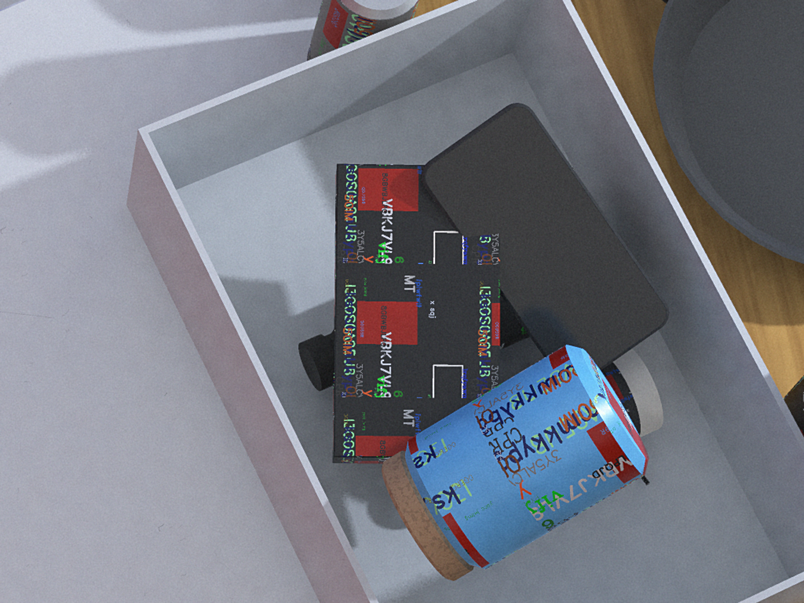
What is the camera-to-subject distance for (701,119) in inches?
73.14

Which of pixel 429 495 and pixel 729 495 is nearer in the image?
pixel 429 495

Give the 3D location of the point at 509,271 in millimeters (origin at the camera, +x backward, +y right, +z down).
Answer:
(-1689, 60, -17)

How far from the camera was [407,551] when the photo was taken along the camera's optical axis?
1747mm

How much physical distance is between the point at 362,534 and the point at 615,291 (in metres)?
0.205

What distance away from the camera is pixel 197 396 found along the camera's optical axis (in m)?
1.762

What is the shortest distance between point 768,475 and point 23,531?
42.4 cm

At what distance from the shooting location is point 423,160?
71.85 inches

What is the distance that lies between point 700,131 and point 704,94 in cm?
2.5

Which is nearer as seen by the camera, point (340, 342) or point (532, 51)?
point (340, 342)

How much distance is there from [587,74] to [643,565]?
0.936ft

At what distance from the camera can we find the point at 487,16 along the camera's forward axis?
177.1 centimetres

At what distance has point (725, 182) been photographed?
1.847 metres

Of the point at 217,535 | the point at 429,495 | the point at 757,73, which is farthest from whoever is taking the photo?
the point at 757,73

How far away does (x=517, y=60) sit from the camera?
1.852m

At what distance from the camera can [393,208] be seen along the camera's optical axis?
1.685 metres

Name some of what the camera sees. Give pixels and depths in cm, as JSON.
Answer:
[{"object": "phone", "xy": [546, 238], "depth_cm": 168.8}, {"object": "box", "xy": [406, 312], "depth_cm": 167.8}]

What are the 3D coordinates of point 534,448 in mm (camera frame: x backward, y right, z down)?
(-1586, 69, 77)
